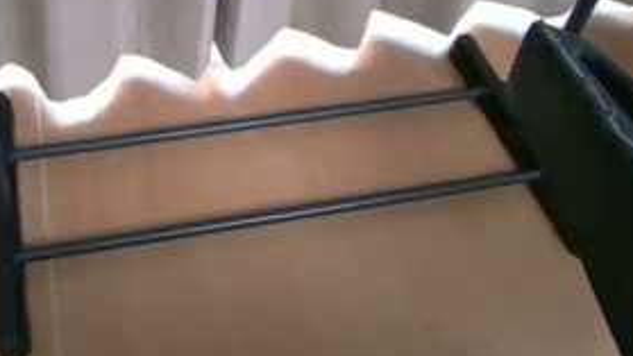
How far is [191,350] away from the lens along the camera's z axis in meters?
0.901

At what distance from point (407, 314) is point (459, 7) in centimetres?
52.1

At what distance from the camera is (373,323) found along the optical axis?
96.9 cm

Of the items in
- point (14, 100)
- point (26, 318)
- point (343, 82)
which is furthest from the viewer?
point (343, 82)

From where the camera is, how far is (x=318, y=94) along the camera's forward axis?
118.8cm

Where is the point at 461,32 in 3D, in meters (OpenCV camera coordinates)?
(0.238, -0.247, 1.293)

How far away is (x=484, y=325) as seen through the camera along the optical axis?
993 mm

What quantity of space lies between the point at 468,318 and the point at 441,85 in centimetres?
40.9

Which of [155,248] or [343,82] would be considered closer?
[155,248]

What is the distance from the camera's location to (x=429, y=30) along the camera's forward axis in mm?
1281

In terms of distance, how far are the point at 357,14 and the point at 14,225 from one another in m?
0.596

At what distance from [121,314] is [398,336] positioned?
338mm

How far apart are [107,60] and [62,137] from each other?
13.6cm

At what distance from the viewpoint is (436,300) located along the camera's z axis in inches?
39.49

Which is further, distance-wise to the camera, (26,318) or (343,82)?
(343,82)

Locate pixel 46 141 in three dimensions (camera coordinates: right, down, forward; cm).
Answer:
(-39.3, -5.1, 103.9)

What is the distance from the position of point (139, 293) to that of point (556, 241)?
1.843ft

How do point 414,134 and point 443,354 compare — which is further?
point 414,134

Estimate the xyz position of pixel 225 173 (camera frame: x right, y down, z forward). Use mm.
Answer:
(-133, -7, 1064)

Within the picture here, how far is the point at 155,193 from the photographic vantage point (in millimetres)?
1020

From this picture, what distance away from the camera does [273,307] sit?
95.6cm

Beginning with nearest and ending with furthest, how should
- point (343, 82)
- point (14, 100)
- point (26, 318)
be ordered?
point (26, 318)
point (14, 100)
point (343, 82)

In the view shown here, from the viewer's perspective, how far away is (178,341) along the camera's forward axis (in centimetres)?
90.5
